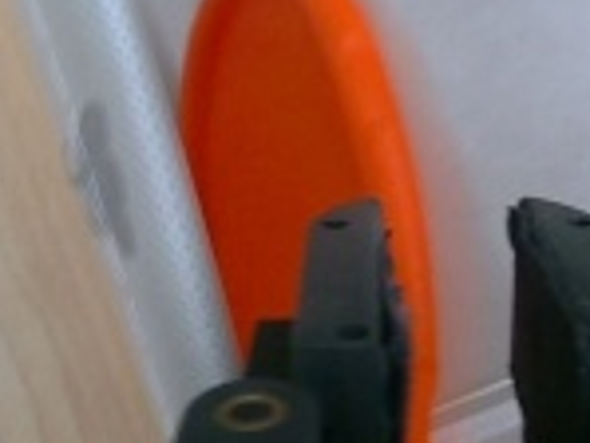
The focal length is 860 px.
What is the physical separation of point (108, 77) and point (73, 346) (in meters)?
0.200

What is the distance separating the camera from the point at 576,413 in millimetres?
76

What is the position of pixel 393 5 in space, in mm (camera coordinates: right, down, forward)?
(35, -74, 294)

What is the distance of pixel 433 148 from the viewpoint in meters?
0.299

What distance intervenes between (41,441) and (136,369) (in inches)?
1.39

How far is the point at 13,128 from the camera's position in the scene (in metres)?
0.274

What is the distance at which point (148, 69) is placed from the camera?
90mm

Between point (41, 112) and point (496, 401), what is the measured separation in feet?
0.597

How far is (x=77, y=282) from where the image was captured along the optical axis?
27.7 cm

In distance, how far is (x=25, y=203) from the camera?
27.5 centimetres

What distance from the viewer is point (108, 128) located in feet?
0.310

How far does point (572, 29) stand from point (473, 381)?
133 millimetres

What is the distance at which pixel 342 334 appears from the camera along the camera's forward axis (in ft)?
0.262

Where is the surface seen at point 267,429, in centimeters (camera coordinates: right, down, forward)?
(-0.2, 1.6, 6.9)

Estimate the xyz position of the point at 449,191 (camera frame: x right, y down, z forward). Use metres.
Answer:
(0.055, -0.011, 0.301)

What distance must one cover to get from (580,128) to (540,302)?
23.4 centimetres

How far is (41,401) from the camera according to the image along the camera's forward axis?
27.6 centimetres
